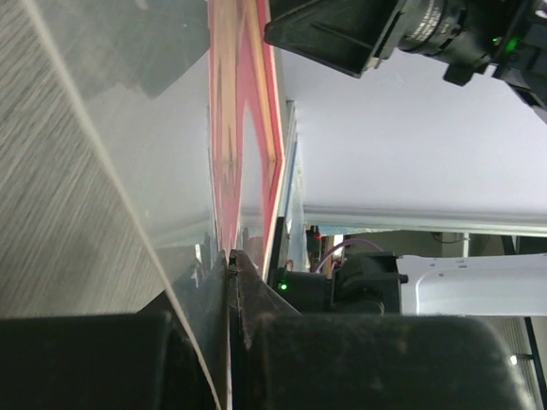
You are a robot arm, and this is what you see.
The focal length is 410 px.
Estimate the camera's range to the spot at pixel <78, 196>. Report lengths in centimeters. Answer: 12.7 centimeters, roughly.
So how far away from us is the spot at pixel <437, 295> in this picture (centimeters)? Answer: Approximately 45.8 centimeters.
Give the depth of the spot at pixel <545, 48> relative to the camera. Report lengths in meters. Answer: Approximately 0.341 meters.
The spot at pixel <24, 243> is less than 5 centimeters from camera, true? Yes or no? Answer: No
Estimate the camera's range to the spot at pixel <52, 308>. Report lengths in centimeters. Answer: 11.6 centimeters, roughly.
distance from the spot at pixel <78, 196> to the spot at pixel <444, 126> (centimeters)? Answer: That's roughly 65.8 centimeters.
